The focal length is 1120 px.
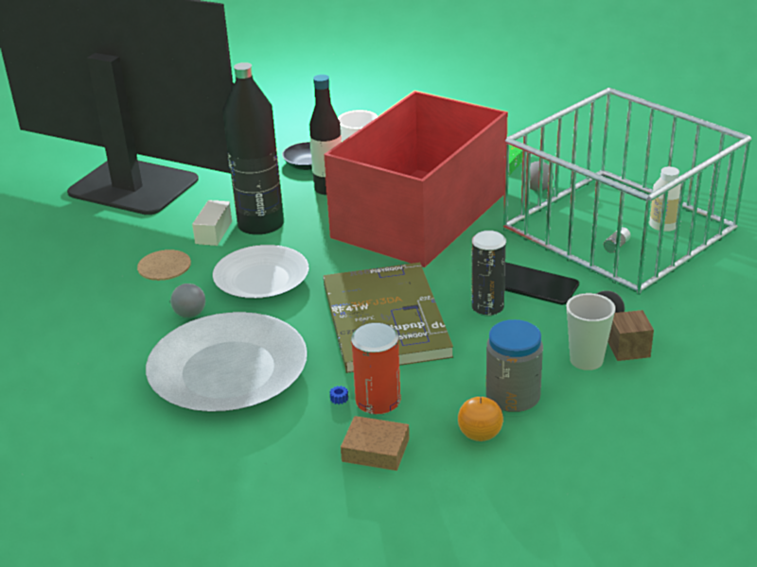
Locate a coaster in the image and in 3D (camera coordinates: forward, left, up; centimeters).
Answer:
[164,265], at (196.9, 37.7, 3.2)

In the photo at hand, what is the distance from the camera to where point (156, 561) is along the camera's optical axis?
1.402 metres

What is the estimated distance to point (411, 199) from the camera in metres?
1.875

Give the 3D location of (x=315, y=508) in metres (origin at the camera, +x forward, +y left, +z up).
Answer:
(1.467, 0.082, -0.296)

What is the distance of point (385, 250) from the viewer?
196.8cm

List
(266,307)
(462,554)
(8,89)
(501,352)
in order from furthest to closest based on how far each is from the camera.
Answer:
1. (8,89)
2. (266,307)
3. (501,352)
4. (462,554)

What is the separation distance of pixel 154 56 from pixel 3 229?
1.444ft

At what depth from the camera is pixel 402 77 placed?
102.73 inches

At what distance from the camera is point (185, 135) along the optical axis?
6.827ft

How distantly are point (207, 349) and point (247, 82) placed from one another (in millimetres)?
475

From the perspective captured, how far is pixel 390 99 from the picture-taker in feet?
8.243

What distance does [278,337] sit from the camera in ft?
5.775

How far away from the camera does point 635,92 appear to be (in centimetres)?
249.4

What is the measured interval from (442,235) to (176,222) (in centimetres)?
51.0

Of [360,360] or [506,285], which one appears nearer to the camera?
[360,360]

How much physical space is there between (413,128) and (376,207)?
302 millimetres

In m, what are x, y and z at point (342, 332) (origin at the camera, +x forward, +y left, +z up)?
(1.753, 0.057, -0.076)

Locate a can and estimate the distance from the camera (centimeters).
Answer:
(376, 369), 156.6 centimeters
